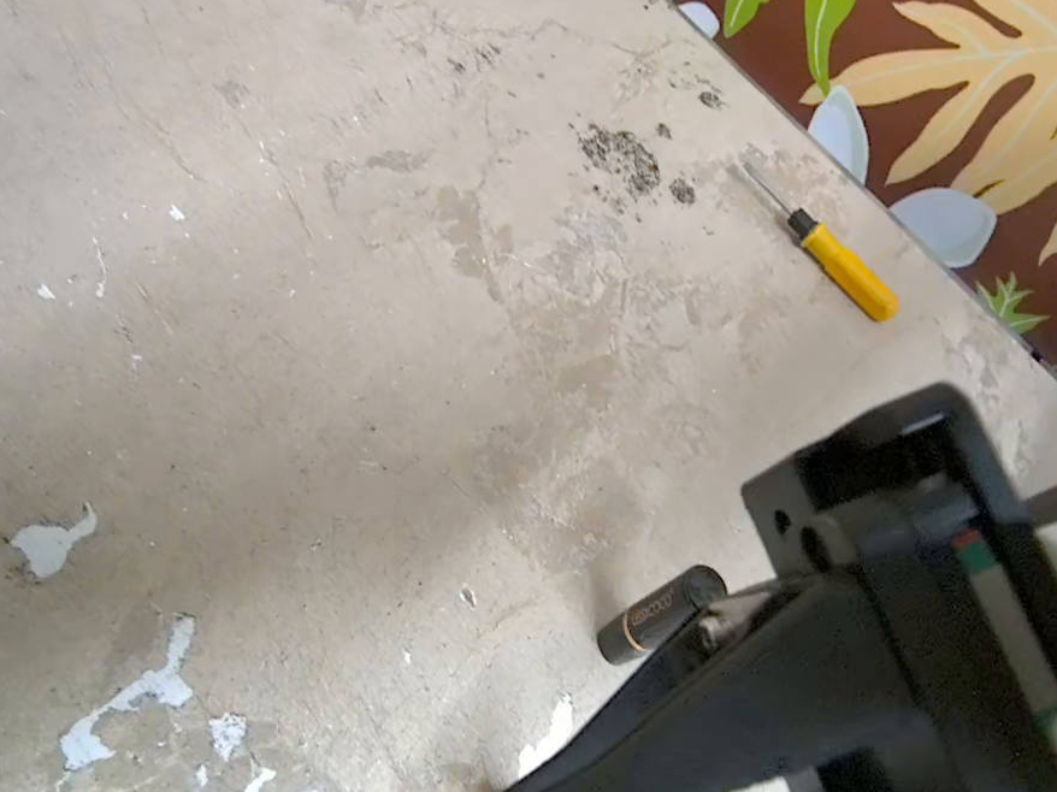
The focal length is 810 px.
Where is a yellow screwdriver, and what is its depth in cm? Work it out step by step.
Pixel: (810, 234)
Edge pixels: (740, 163), (892, 315)
Size in the image = sqrt((892 - 740)^2 + (315 - 163)^2) = 215 px
Physical size ≈ 14.0 cm
Distance = focal length * physical size / size in the image = 810 * 14.0 / 215 = 52.7 cm
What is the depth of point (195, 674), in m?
0.314
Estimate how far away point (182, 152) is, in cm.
41.5
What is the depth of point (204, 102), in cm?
43.2
